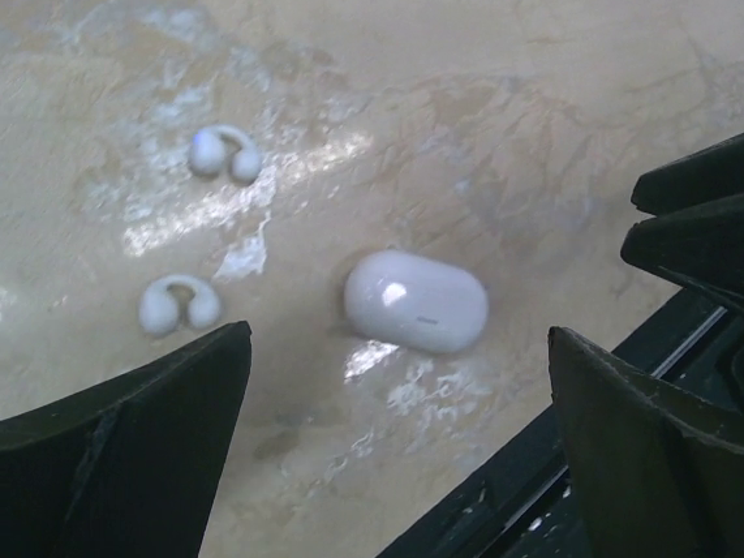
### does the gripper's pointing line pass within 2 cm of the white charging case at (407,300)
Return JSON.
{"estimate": false}

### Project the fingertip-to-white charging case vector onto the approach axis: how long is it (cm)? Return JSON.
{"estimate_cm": 4.6}

